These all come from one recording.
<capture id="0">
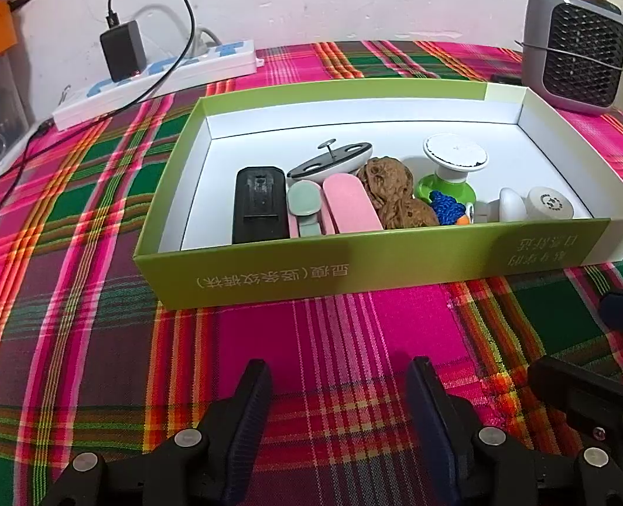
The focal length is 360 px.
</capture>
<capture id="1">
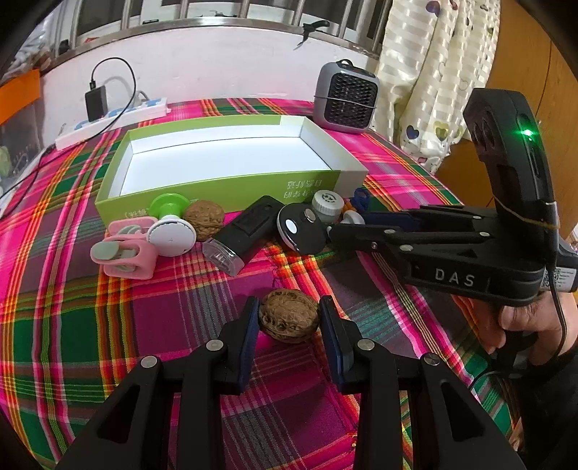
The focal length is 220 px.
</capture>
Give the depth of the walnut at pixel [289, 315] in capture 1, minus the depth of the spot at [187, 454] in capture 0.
3.4 cm.
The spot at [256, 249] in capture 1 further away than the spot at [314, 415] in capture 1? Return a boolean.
True
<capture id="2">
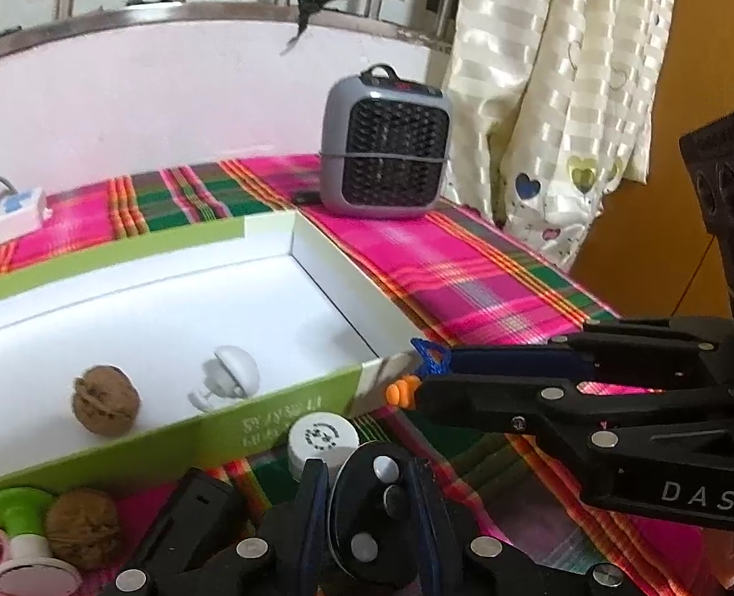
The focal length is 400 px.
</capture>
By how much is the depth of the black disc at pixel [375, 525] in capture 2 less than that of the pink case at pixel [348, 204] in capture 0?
4.6 cm.
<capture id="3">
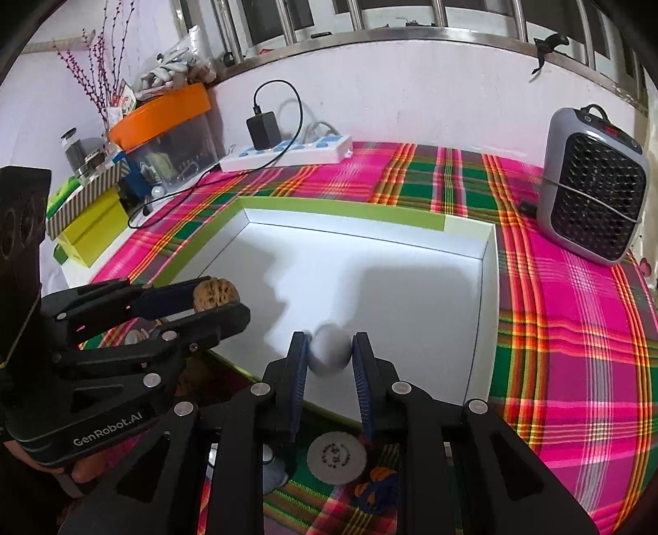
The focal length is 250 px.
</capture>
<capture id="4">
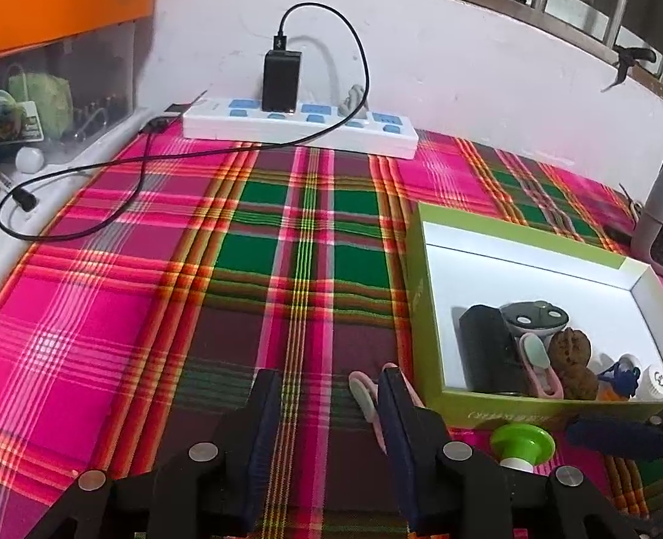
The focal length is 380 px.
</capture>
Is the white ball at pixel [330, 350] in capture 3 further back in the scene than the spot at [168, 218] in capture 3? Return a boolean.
False
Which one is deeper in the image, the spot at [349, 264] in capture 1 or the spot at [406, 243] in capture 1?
The spot at [349, 264] in capture 1.
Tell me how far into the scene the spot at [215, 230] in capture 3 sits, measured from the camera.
23.1 cm.
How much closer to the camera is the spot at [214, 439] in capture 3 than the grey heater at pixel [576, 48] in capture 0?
16.9 cm.
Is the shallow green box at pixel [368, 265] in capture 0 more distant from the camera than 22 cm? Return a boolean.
False
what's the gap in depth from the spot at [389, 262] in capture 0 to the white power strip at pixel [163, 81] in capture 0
20.6 cm.
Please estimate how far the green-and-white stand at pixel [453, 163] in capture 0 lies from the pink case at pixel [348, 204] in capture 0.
5.4 cm.
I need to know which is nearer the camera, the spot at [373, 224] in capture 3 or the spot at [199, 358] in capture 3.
The spot at [199, 358] in capture 3.
